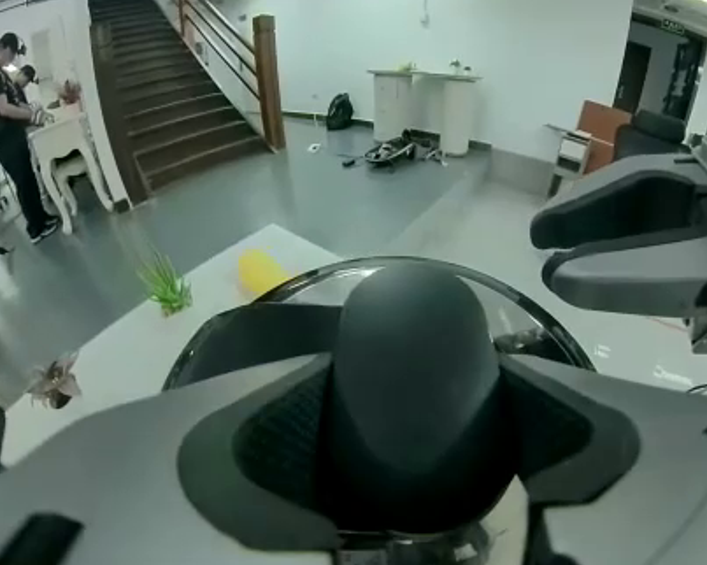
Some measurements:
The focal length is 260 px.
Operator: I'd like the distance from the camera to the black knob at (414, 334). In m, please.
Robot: ~0.10 m
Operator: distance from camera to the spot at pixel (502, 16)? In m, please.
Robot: ~1.33 m
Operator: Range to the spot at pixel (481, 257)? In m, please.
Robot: ~1.53 m
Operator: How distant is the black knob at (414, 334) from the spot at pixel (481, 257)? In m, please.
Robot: ~1.63 m
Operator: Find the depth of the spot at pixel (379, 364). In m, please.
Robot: ~0.10 m
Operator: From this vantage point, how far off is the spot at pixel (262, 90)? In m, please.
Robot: ~2.06 m
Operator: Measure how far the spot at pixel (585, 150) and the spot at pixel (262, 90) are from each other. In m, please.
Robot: ~2.87 m
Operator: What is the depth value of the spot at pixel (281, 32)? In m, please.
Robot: ~2.87 m
